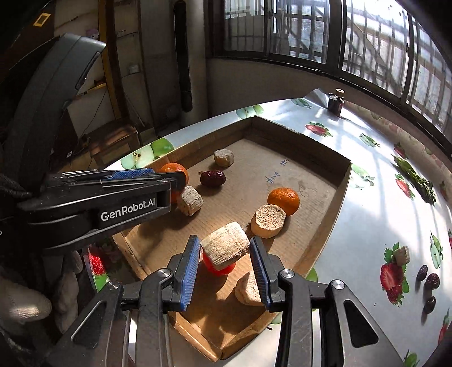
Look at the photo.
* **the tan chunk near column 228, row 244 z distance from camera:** 10.8 cm
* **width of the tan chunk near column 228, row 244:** 2.9 cm
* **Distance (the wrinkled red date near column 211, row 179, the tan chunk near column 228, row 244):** 11.6 cm
